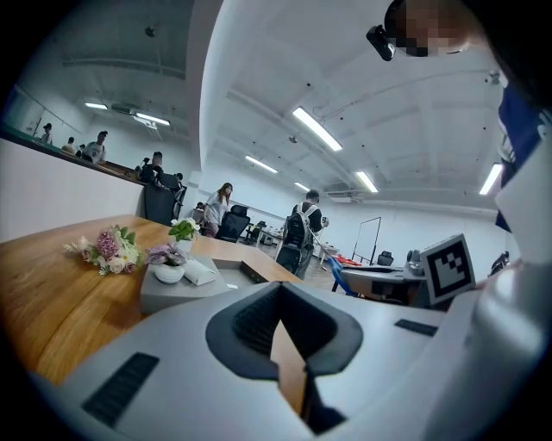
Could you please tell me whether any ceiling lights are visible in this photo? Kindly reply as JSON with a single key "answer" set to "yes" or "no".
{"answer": "yes"}
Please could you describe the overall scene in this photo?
This is a wide, fisheye view of a bright, open office or workshop with white walls and a white ceiling. Flowers and a grey tray-like object are on a wooden table in the foreground, with part of a grey gripper device at the bottom. Several people, chairs and desks can be seen further back in the room.
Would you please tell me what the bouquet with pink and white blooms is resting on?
The bouquet is resting on a wooden tabletop.
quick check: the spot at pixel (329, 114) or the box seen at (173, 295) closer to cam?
The nearer one is the box seen at (173, 295).
